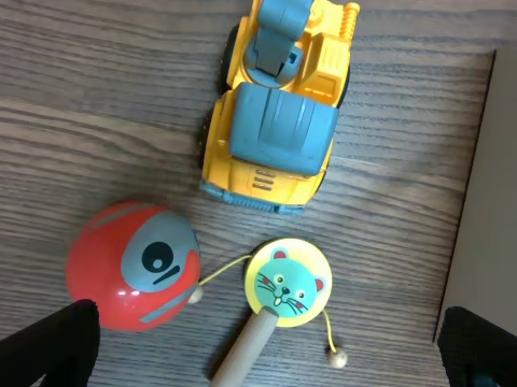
Left or right: which way must the jaws travel to line up with the red ball at (133, 262)?
left

Forward distance along the tool axis, fingertips to the yellow toy truck at (276, 54)? Round it.
~7 cm

Measure how far the yellow toy truck at (276, 54) sits above or below the gripper's centerline in the wrist view. Round it.
6 cm up

Estimate how far from the lens the red ball at (133, 262) is. Round it.
~14 cm

